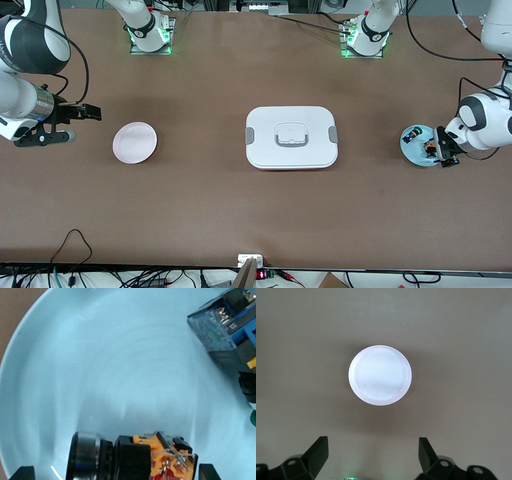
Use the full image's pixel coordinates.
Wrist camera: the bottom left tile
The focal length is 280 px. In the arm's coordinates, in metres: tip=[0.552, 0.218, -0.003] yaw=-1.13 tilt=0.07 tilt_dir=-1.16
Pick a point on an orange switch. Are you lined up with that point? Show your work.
Orange switch: at (141, 478)
Going straight down, the gripper lands at: (118, 471)
Offset right in the image ≈ 0.011 m
Offset up in the image ≈ 0.009 m (measured parallel to the ground, though from here the point appears below the landing spot)
Image right, in the arm's axes = (cos(yaw), sin(yaw)) = (cos(-1.13), sin(-1.13)) = (0.427, -0.904)
Image up, in the arm's axes = (-sin(yaw), cos(yaw)) = (0.904, 0.427)
Move = offset right * image right + offset up * image up = 0.011 * (0.427, -0.904) + 0.009 * (0.904, 0.427) = (0.013, -0.006) m
New position = tip + move = (0.552, 0.218) + (0.013, -0.006) = (0.565, 0.212) m
Length of the move = sqrt(0.013^2 + (-0.006)^2) = 0.014 m
Lined up (within 0.02 m)? 0.014 < 0.02, so yes
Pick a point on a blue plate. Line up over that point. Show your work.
Blue plate: at (118, 349)
Going straight down, the gripper lands at: (118, 471)
Offset right in the image ≈ 0.003 m
Offset up in the image ≈ 0.072 m
Image right, in the arm's axes = (cos(yaw), sin(yaw)) = (cos(-1.13), sin(-1.13)) = (0.427, -0.904)
Image up, in the arm's axes = (-sin(yaw), cos(yaw)) = (0.904, 0.427)
Move = offset right * image right + offset up * image up = 0.003 * (0.427, -0.904) + 0.072 * (0.904, 0.427) = (0.066, 0.028) m
New position = tip + move = (0.552, 0.218) + (0.066, 0.028) = (0.618, 0.246) m
Length of the move = sqrt(0.066^2 + 0.028^2) = 0.072 m
Lined up already (within 0.02 m)? 0.072 >= 0.02, so no
